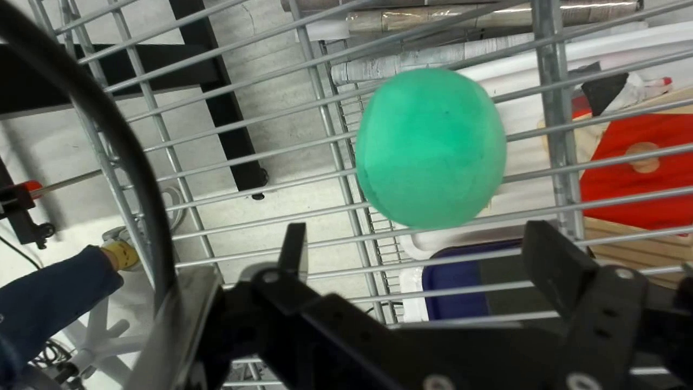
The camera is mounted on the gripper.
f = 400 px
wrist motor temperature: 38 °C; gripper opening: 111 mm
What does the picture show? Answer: A close view of a rounded green object on a wire rack, with a black gripper in front of it.
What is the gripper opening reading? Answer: The gripper opening reads 111 mm.
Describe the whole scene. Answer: A dark gripper is over a metal wire shelf with a rounded green object resting on it. Through the wires, assorted items are visible below, including something red and a dark blue item. At the left, part of a person's leg in blue and a tan shoe can be seen on a pale floor.
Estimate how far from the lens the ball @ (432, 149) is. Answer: It's roughly 0.154 m from the lens.
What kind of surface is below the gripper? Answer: A metal wire rack shelf
